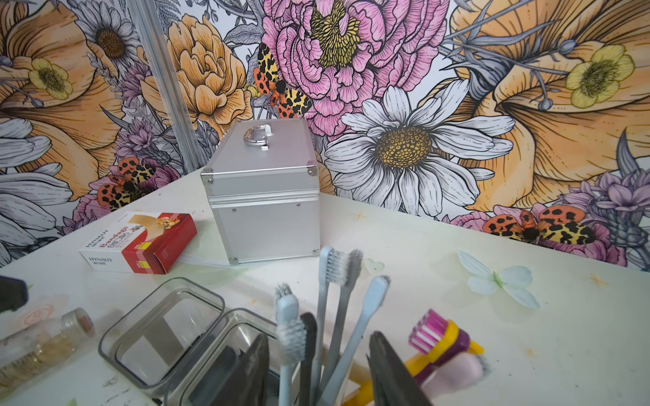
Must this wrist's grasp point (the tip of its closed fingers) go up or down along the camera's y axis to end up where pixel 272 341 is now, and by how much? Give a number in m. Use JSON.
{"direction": "down", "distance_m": 0.047}

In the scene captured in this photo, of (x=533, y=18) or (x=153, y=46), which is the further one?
(x=153, y=46)

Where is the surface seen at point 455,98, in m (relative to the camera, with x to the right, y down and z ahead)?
(0.225, -0.175, 0.374)

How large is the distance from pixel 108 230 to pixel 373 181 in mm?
515

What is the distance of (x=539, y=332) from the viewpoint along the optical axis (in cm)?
29.2

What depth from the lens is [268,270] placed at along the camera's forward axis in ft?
1.239

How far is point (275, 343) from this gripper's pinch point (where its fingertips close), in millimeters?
106

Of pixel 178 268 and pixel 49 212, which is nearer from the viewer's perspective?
pixel 178 268

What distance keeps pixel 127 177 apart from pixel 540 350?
0.871m

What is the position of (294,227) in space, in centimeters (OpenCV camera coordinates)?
(-3.9, 2.4, 36.1)

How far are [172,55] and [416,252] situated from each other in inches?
28.79

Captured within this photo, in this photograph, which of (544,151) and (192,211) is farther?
(192,211)

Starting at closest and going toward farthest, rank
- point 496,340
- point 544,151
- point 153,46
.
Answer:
point 496,340 < point 544,151 < point 153,46

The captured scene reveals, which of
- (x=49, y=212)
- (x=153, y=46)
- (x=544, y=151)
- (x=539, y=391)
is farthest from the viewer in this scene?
(x=153, y=46)

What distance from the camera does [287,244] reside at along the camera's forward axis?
379mm

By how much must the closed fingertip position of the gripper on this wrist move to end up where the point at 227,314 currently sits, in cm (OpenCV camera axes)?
(-8.3, 3.5, 11.1)

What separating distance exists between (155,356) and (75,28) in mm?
628

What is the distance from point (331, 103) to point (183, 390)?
18.35 inches

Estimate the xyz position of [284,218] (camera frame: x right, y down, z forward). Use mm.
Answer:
(-52, 9, 348)

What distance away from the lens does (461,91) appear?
36.7 centimetres

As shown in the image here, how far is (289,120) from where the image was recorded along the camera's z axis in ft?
1.575

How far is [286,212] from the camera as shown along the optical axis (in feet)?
1.125

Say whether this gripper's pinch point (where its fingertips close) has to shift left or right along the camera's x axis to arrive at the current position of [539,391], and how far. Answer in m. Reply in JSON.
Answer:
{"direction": "right", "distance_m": 0.236}

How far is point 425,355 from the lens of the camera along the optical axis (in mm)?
116

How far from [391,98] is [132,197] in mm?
692

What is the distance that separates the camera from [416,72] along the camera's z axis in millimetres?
381

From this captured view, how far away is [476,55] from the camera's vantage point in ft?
1.109
